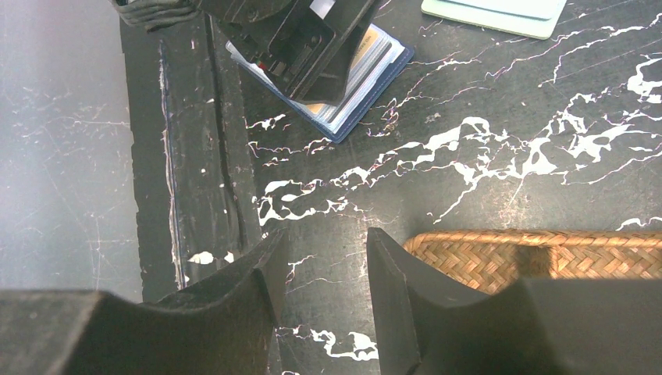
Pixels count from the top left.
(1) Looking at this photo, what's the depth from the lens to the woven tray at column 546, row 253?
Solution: ~0.191 meters
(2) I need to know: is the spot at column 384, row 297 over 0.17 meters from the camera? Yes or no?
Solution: no
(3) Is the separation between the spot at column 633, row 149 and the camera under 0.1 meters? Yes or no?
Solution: no
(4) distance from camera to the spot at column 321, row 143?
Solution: ~0.312 meters
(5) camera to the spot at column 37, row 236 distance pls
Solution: ~0.435 meters
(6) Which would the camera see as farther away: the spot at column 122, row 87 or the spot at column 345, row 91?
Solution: the spot at column 122, row 87
